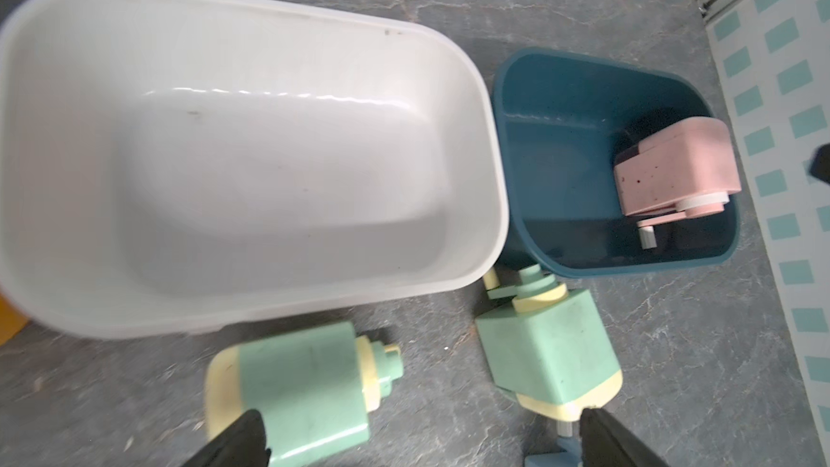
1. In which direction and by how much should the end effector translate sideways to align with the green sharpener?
From here, 0.049 meters to the left.
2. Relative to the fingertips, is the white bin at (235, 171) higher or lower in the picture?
The white bin at (235, 171) is higher in the picture.
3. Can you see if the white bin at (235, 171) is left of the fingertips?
yes
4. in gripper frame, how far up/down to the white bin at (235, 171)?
It's 0.035 meters up in the gripper's frame.
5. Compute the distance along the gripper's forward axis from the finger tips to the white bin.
About 0.153 meters, forward only.
